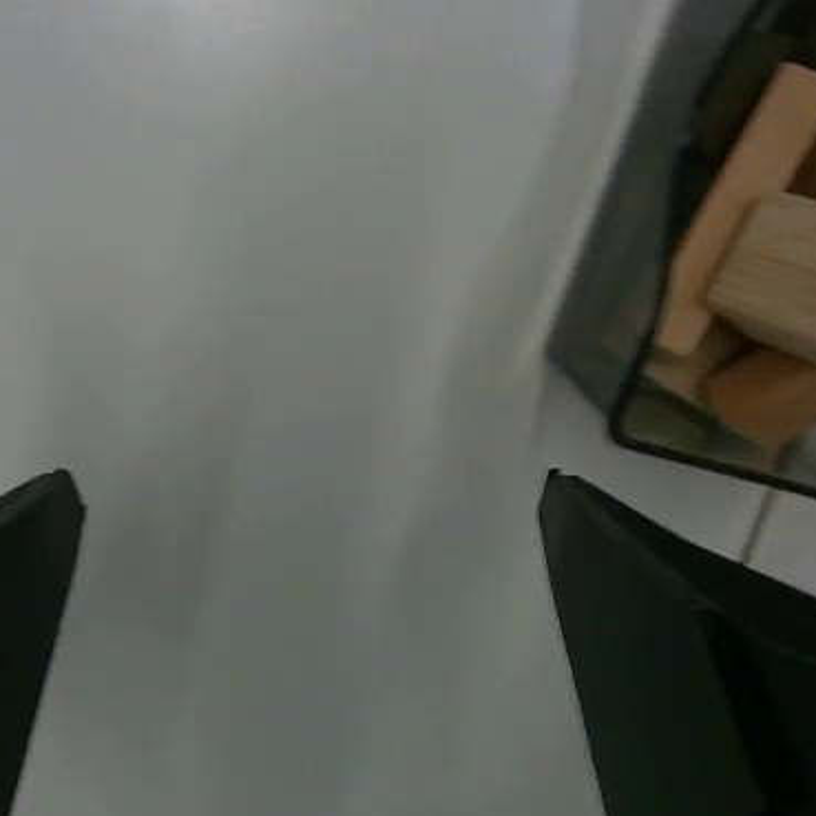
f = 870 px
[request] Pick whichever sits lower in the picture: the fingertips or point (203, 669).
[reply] point (203, 669)
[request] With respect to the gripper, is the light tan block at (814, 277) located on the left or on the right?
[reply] right
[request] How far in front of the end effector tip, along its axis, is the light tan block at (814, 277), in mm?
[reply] approx. 56 mm
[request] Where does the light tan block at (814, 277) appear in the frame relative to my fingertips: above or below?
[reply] above
